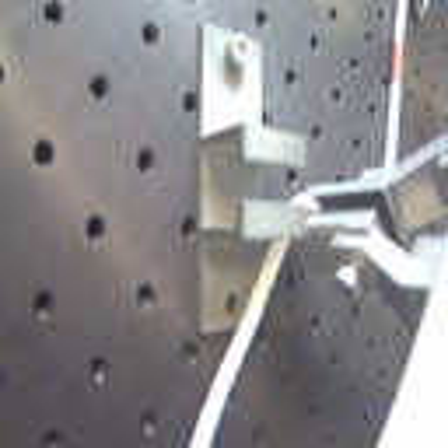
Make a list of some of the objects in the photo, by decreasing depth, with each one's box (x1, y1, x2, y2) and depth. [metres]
metal bolt: [228, 35, 252, 70], 0.131 m
metal bracket: [200, 24, 304, 332], 0.117 m

